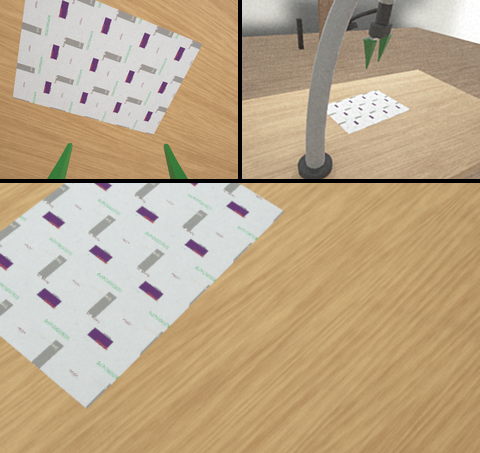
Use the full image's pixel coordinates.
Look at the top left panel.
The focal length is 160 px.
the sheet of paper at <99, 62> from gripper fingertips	0.182 metres.
